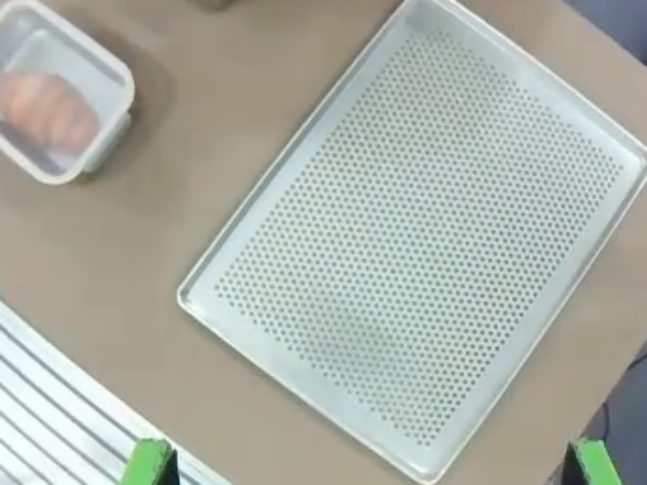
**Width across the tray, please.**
approximately 30.8 centimetres

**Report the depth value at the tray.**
approximately 64.7 centimetres

